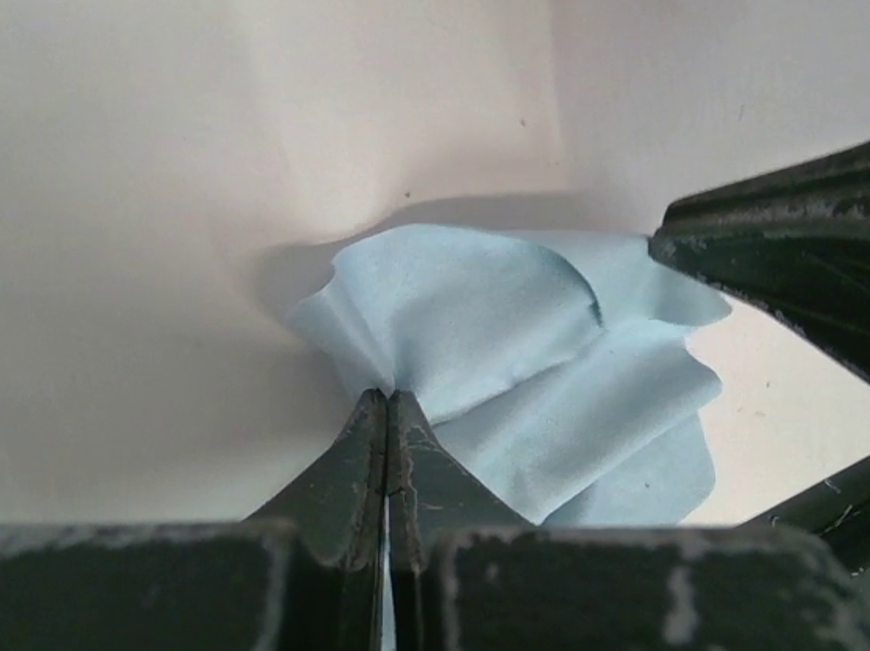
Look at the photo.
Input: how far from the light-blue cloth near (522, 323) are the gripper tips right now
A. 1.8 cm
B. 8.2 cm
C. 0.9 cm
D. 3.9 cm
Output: D
